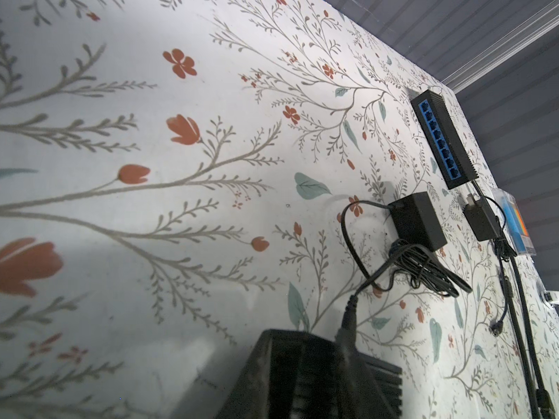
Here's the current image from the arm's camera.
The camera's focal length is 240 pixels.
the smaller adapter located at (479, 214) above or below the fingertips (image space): Above.
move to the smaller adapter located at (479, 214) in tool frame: Right by 26.0 cm, down by 7.3 cm, forward by 24.0 cm.
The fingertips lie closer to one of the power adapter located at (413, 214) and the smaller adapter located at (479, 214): the power adapter.
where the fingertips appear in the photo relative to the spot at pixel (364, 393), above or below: Above.
